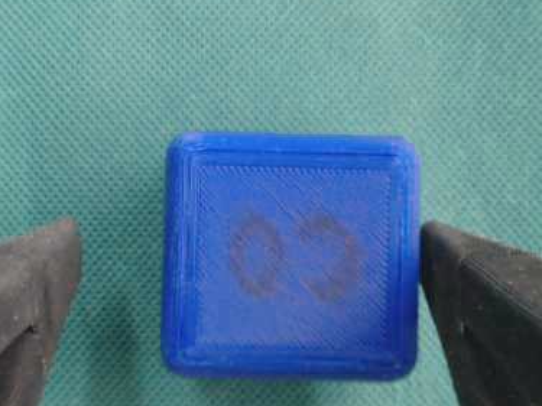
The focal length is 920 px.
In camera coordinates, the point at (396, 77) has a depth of 183 millimetres.
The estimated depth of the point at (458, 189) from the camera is 183 millimetres.
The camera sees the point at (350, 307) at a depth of 144 millimetres.
